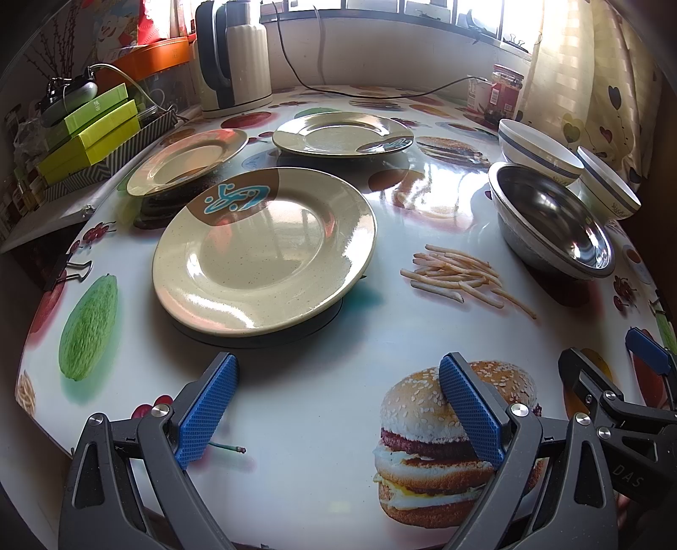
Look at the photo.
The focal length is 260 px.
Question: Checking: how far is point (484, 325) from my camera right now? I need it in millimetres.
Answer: 129 millimetres.

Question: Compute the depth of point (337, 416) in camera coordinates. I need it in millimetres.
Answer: 104 millimetres.

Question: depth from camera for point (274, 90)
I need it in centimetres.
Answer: 50 centimetres.

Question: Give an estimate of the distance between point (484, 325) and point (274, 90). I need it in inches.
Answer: 26 inches.

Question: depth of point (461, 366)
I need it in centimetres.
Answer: 9 centimetres.

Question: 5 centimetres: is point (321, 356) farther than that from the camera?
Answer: Yes.

